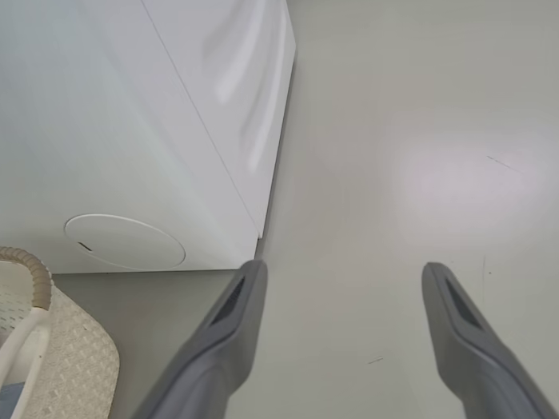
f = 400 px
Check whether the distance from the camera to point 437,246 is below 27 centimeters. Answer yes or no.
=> No
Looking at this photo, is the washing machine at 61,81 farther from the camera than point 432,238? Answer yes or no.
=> No
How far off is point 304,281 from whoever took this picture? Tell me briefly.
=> That's 40.0 centimeters.
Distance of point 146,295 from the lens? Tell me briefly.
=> It's about 43.9 centimeters away.
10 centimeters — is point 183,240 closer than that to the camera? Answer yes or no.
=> No
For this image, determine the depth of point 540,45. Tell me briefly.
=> About 52.0 centimeters from the camera.
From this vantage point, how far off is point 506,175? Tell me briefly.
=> 40.9 centimeters from the camera.
